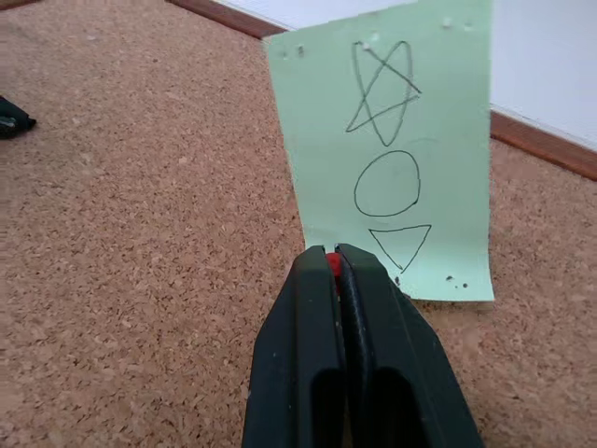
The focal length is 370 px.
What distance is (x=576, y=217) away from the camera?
12.8 cm

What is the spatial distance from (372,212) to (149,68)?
140 millimetres

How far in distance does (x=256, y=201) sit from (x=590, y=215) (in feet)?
0.390

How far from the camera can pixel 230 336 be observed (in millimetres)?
94

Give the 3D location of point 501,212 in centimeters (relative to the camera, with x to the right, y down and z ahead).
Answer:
(7.4, -0.5, 12.8)

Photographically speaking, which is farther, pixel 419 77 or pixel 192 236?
pixel 192 236

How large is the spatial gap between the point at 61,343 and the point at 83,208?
0.046m

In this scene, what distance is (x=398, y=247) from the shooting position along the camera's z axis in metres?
0.104

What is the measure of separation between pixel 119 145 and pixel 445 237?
12.1 centimetres

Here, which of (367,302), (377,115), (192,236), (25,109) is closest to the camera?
(367,302)

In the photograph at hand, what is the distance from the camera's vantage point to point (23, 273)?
0.337 feet

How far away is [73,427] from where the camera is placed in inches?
3.11

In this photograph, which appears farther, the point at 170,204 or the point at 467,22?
the point at 170,204

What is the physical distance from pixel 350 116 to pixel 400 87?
13 mm

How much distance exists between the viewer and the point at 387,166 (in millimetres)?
96

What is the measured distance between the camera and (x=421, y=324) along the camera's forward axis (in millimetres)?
67

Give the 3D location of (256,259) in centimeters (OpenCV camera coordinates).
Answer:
(-1.1, 1.0, 11.0)

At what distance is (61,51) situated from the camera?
18.5 cm

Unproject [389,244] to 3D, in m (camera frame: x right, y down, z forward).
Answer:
(0.027, 0.005, 0.104)

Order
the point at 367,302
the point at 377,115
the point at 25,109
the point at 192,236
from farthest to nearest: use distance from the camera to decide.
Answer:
the point at 25,109 > the point at 192,236 > the point at 377,115 > the point at 367,302

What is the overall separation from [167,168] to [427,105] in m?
0.091

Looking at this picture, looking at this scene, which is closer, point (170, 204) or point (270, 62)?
point (270, 62)

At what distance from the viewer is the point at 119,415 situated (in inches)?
3.18
